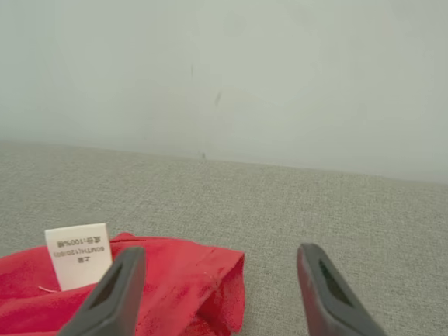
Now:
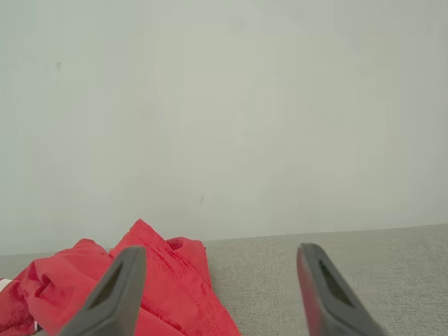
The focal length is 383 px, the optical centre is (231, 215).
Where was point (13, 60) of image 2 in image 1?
out of view
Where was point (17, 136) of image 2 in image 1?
out of view
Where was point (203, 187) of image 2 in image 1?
[221, 82]
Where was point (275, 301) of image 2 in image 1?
[289, 291]
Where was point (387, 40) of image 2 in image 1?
out of view
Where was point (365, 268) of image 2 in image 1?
[421, 256]
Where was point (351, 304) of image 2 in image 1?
on the gripper
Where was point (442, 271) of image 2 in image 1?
out of view
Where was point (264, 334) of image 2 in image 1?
out of view
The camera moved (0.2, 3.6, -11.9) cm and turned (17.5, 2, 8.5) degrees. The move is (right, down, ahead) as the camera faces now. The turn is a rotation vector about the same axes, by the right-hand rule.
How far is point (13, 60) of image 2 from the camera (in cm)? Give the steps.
In image 1: out of view, so can't triangulate
Depth by eye ≈ 60.4 cm
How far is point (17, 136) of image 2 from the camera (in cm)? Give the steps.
In image 1: out of view, so can't triangulate
Depth by eye ≈ 65.4 cm
